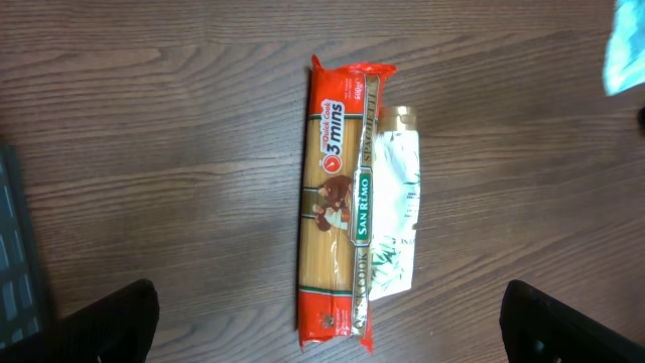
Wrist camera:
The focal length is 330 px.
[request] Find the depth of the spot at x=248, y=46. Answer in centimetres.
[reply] Around 35.1 cm.
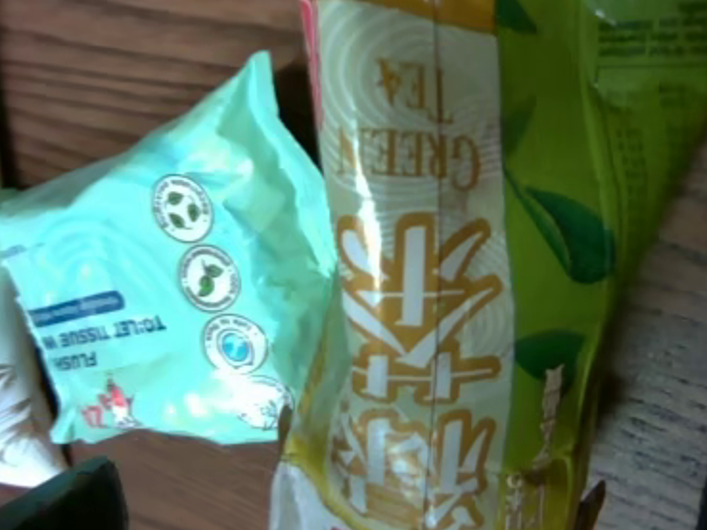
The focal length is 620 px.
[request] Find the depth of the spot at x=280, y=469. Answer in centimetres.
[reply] Around 10.4 cm.
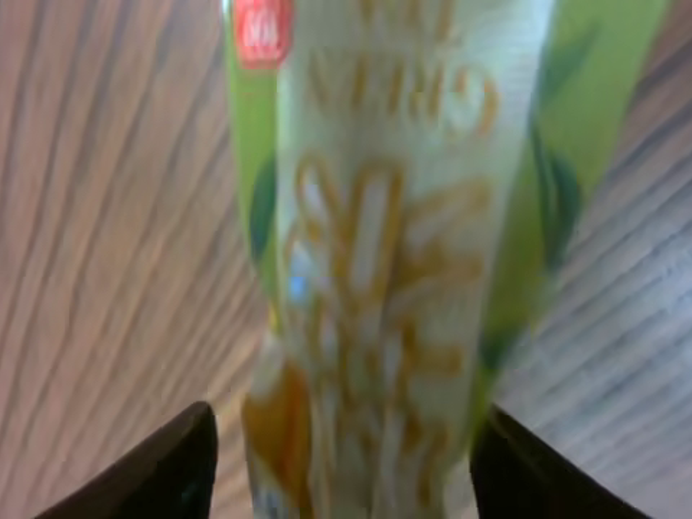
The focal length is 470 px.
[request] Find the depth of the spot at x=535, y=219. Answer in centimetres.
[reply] Around 9.8 cm.
